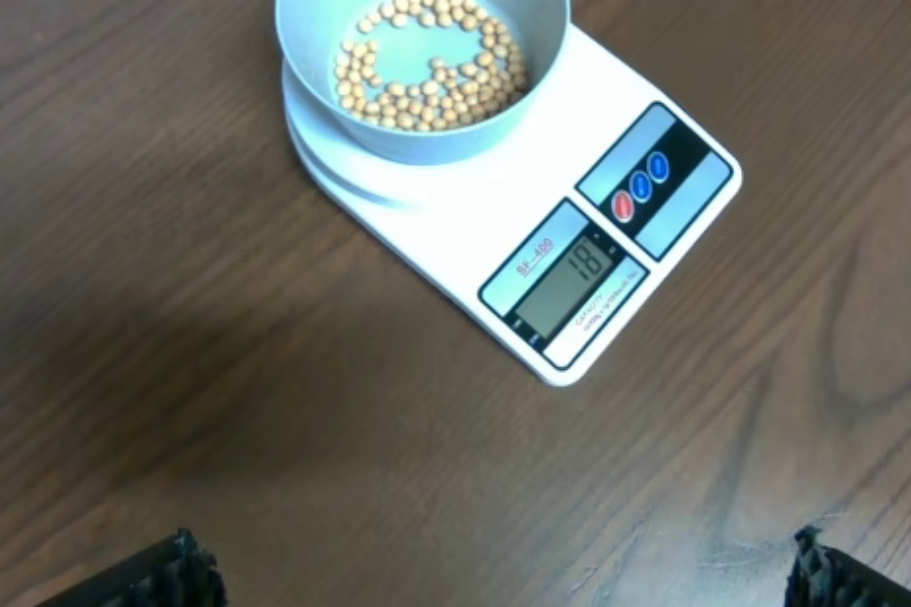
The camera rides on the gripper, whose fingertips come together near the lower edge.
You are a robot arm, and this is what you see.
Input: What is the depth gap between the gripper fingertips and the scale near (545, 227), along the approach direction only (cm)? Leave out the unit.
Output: 23.3
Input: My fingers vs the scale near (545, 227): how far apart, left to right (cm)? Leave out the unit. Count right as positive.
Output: 1.8
